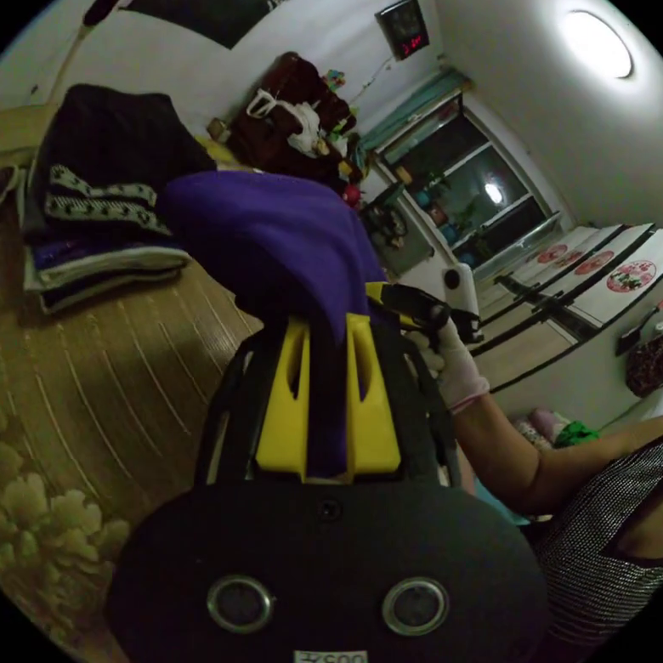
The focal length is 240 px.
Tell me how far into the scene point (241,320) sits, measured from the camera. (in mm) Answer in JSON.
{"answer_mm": 475}

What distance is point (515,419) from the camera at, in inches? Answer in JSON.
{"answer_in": 49.2}

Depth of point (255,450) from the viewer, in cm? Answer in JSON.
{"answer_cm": 6.6}

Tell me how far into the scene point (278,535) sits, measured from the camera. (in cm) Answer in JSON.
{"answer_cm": 4.1}

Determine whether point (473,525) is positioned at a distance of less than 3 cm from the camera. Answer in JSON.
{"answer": false}

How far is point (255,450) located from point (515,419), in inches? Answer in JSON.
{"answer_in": 71.2}

